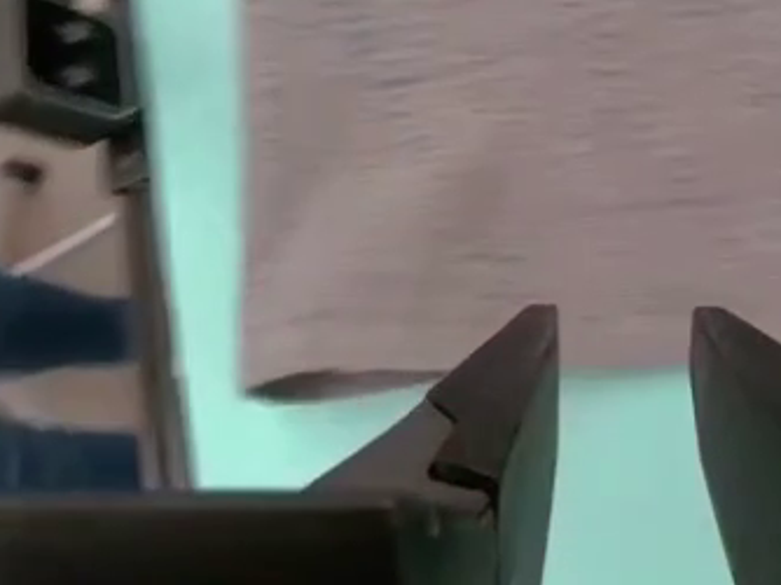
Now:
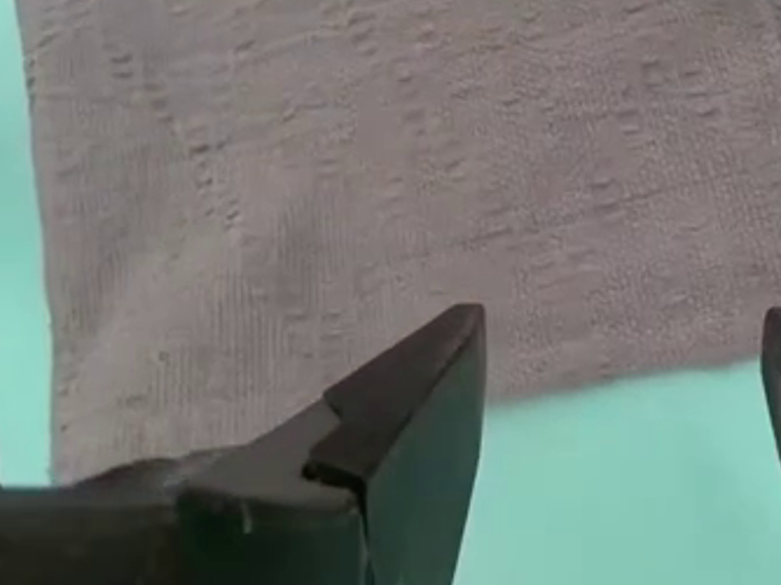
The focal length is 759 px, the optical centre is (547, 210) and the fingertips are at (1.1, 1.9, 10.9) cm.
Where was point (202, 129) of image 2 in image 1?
[400, 63]
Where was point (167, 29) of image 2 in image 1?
out of view
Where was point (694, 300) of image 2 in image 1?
out of view
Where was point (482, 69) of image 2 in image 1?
[687, 34]
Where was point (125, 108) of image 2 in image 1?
[328, 36]
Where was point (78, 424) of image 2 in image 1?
[263, 329]
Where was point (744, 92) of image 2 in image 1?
out of view
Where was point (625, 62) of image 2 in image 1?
out of view
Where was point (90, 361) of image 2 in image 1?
[277, 271]
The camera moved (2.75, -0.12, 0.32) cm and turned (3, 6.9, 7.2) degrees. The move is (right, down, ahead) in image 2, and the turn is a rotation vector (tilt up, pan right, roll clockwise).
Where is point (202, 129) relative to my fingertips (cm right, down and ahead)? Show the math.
In image 1: (400, 63)
Lens distortion: small
With the camera's turn undone = (400, 63) rotated by (-3, -6.9, -7.2) degrees = (289, 126)
Parallax in x = 289 - 202 = 87 px
Pixels from centre = 289 - 547 = -258 px
Depth = (focal length · move right - pixels from centre · move ahead) / parallax = (759 · 2.75 - (-258) · 0.32) / 87 = (2087.25 - (-82.56)) / 87 = 2169.81 / 87 = 24.9 cm
Right of the camera = (x - centre x) · depth / focal length = (202 - 547) · 24.9 / 759 = -11.3 cm
Down from the camera = (y - centre y) · depth / focal length = (129 - 210) · 24.9 / 759 = -2.7 cm
From the fingertips = (right, down, depth) - fingertips = (-11.3, -2.7, 24.9) - (1.1, 1.9, 10.9) = (-12.4, -4.6, 14.0) cm
If I closed now, would that point be between the fingertips? no
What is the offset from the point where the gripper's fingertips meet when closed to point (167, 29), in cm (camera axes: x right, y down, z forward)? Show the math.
In image 1: out of view, so can't triangulate
Depth by eye ≈ 25.4 cm
Right of the camera ≈ -12.9 cm
Down from the camera ≈ -6.1 cm
From the fingertips = (right, down, depth) - fingertips = (-12.9, -6.1, 25.4) - (1.1, 1.9, 10.9) = (-14.0, -8.0, 14.5) cm
If I closed now, would that point be between the fingertips? no
